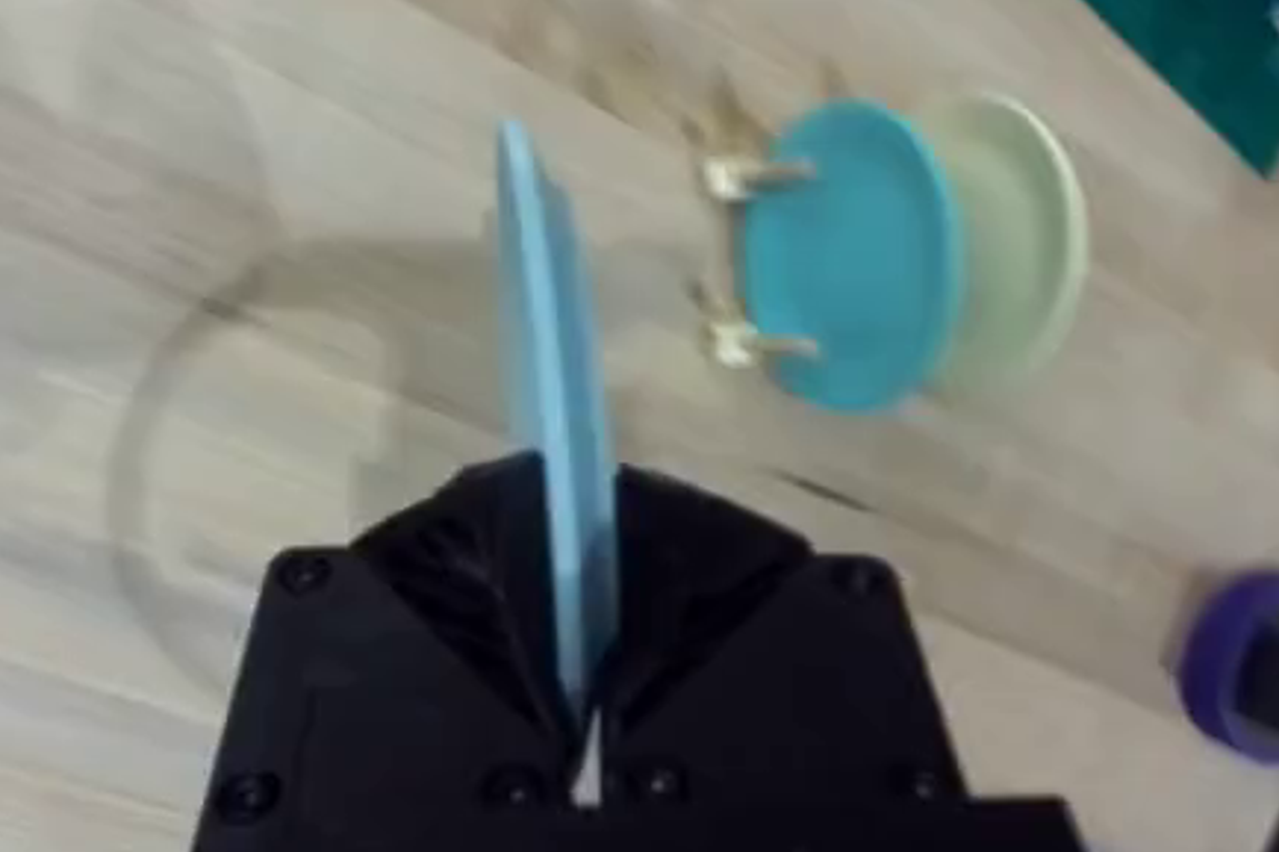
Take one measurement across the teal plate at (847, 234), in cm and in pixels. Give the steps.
Physical size ≈ 11.0 cm
Edge pixels: (853, 101), (853, 411)
Apparent size = 411 - 101 = 310 px
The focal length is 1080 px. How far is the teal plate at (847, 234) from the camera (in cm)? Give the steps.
Distance from the camera = focal length × physical size / apparent size = 1080 × 11.0 / 310 = 38.3 cm
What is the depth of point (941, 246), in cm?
35.0
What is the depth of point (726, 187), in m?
0.431
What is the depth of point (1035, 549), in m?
0.517
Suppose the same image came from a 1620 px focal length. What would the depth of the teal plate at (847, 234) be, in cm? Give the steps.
Distance from the camera = focal length × physical size / apparent size = 1620 × 11.0 / 310 = 57.5 cm
